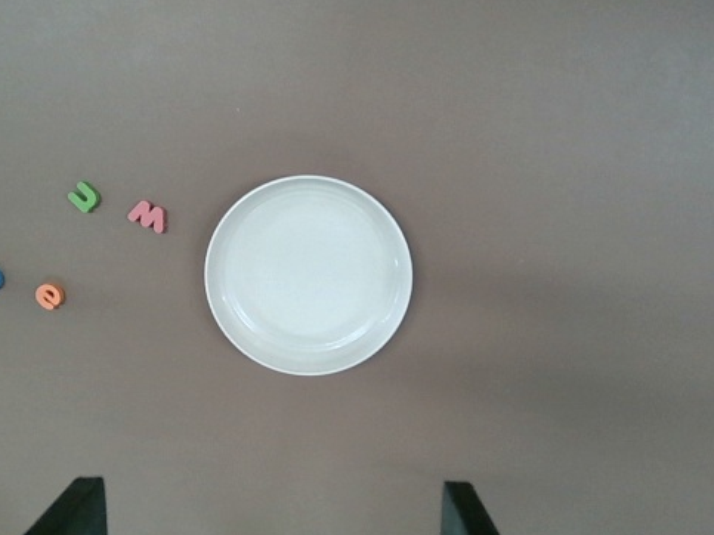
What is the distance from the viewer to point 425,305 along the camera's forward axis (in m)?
0.580

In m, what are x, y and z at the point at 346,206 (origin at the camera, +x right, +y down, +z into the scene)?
(-0.011, -0.057, 0.542)

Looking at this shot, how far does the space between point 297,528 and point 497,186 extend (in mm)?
435

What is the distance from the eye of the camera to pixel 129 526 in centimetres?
64.1

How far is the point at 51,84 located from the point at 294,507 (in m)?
0.507

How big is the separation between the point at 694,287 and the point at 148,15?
1.894ft

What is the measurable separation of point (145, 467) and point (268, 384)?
0.178 metres

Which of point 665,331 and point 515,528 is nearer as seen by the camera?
point 665,331

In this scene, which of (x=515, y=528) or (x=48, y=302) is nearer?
(x=48, y=302)

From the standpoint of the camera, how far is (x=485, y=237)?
1.850 ft

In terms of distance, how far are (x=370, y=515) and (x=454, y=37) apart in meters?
0.503

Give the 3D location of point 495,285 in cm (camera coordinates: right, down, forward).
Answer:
(13.6, 1.9, 57.6)

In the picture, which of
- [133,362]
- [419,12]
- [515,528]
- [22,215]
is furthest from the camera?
[515,528]

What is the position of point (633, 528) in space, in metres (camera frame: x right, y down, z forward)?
(0.306, 0.291, 0.644)

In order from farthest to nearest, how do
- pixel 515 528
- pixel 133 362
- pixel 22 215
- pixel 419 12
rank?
pixel 515 528 > pixel 133 362 > pixel 22 215 > pixel 419 12

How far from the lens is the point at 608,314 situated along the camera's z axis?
585 millimetres

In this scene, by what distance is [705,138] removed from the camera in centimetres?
54.5

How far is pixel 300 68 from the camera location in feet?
1.712

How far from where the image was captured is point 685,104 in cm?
53.7

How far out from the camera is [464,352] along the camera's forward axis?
593 millimetres

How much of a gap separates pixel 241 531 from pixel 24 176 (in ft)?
1.483

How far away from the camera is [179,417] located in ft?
1.991

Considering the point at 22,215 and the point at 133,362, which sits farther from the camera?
the point at 133,362
